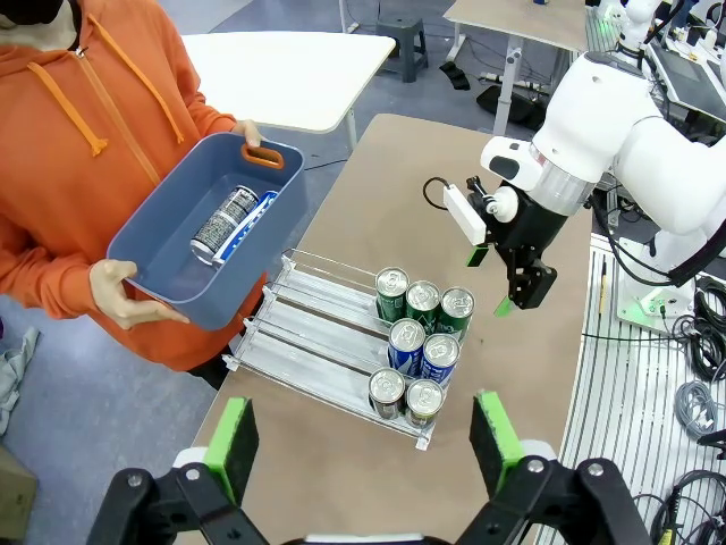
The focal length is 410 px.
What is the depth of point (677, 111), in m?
1.382
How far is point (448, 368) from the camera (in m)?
0.551
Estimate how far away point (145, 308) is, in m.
0.482
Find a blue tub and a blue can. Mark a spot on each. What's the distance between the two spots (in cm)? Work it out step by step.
Blue tub: at (144, 246), depth ≈ 55.9 cm
Blue can: at (406, 335), depth ≈ 56.9 cm
Gap in the image plane ≈ 41.5 cm
Depth gap = 56.9 - 55.9 = 1.0 cm
Straight-line distance = √(gap in the image plane² + depth gap²) = √(41.5² + 1.0²) = 41.5 cm
